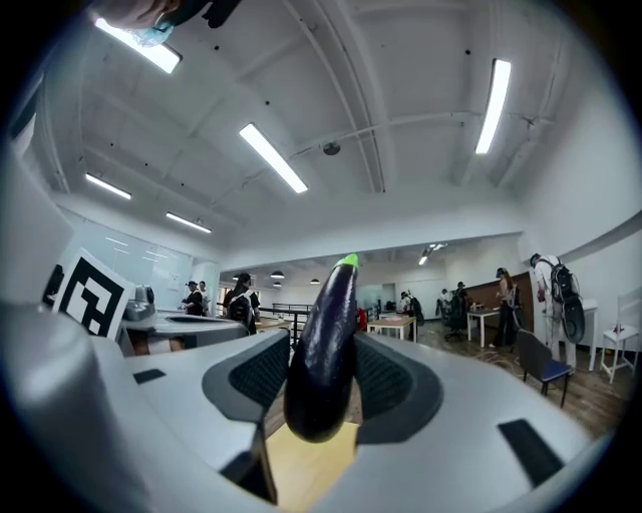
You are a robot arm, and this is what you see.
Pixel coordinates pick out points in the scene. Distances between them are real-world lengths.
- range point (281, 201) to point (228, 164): 1.6 m.
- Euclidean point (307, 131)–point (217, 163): 2.0 m.
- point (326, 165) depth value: 2.7 m.
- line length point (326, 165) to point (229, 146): 1.9 m.
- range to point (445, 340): 3.2 m.
